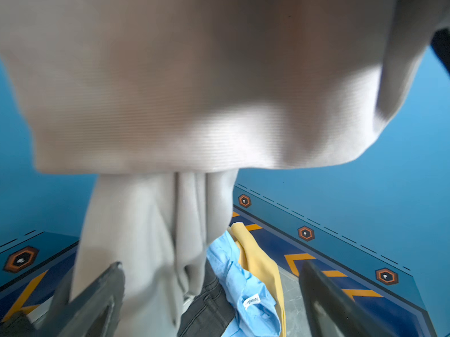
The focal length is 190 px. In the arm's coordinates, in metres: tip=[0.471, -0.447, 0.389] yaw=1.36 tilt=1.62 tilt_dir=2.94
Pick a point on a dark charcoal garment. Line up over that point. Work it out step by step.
Dark charcoal garment: at (209, 314)
Where the gripper would land: (212, 273)
Gap right in the picture: about 0.051 m
Gap up in the picture: about 0.138 m, ignoring height (the point only appears below the landing spot because of the viewpoint)
Picture right, in the arm's axes = (cos(yaw), sin(yaw)) = (cos(1.36), sin(1.36)) = (0.209, 0.978)
Picture up, in the arm's axes = (-sin(yaw), cos(yaw)) = (-0.978, 0.209)
Move = gap right * picture right + gap up * picture up = 0.051 * (0.209, 0.978) + 0.138 * (-0.978, 0.209) = (-0.124, 0.079) m
New position = tip + move = (0.471, -0.447) + (-0.124, 0.079) = (0.347, -0.368) m
Length of the move = sqrt((-0.124)^2 + 0.079^2) = 0.147 m
Lined up already (within 0.02 m)? 0.147 >= 0.02, so no
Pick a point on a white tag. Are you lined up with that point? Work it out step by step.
White tag: at (252, 300)
Where the gripper would land: (212, 273)
Gap right in the picture: about 0.137 m
Gap up in the picture: about 0.171 m, ignoring height (the point only appears below the landing spot because of the viewpoint)
Picture right, in the arm's axes = (cos(yaw), sin(yaw)) = (cos(1.36), sin(1.36)) = (0.209, 0.978)
Picture up, in the arm's axes = (-sin(yaw), cos(yaw)) = (-0.978, 0.209)
Move = gap right * picture right + gap up * picture up = 0.137 * (0.209, 0.978) + 0.171 * (-0.978, 0.209) = (-0.139, 0.170) m
New position = tip + move = (0.471, -0.447) + (-0.139, 0.170) = (0.332, -0.277) m
Length of the move = sqrt((-0.139)^2 + 0.170^2) = 0.220 m
Lined up (within 0.02 m)? 0.220 >= 0.02, so no
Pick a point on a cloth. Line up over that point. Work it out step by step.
Cloth: at (254, 260)
Where the gripper would land: (212, 273)
Gap right in the picture: about 0.173 m
Gap up in the picture: about 0.285 m
Picture right, in the arm's axes = (cos(yaw), sin(yaw)) = (cos(1.36), sin(1.36)) = (0.209, 0.978)
Picture up, in the arm's axes = (-sin(yaw), cos(yaw)) = (-0.978, 0.209)
Move = gap right * picture right + gap up * picture up = 0.173 * (0.209, 0.978) + 0.285 * (-0.978, 0.209) = (-0.243, 0.229) m
New position = tip + move = (0.471, -0.447) + (-0.243, 0.229) = (0.228, -0.218) m
Length of the move = sqrt((-0.243)^2 + 0.229^2) = 0.334 m
Lined up already (within 0.02 m)? 0.334 >= 0.02, so no
